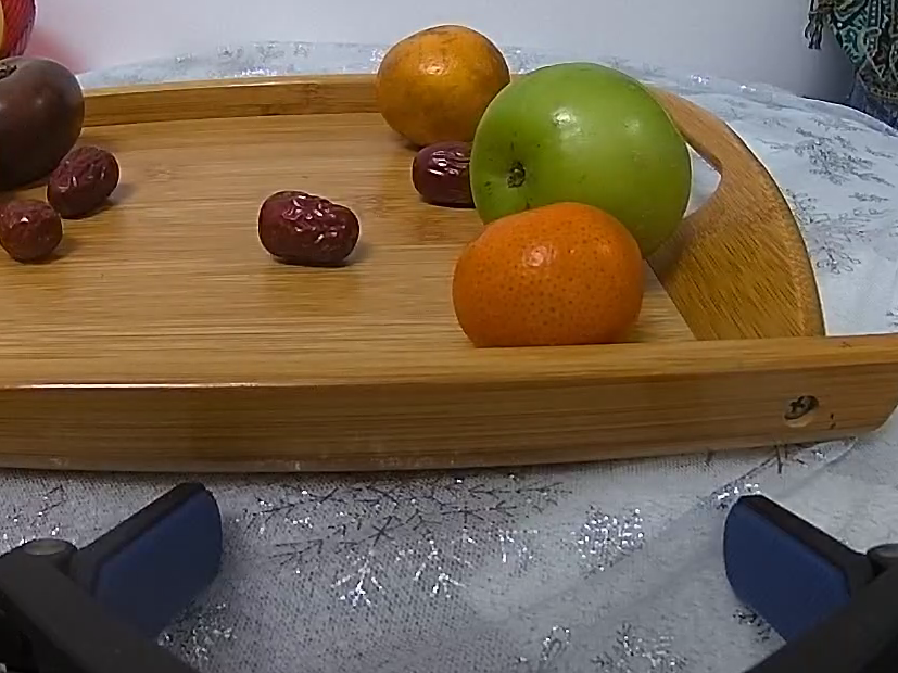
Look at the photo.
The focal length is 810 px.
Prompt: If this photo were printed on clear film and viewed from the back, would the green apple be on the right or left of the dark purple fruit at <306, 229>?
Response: left

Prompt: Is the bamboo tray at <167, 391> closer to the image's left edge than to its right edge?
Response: yes

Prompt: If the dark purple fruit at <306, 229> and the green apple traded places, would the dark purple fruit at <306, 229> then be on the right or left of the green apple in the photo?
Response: right

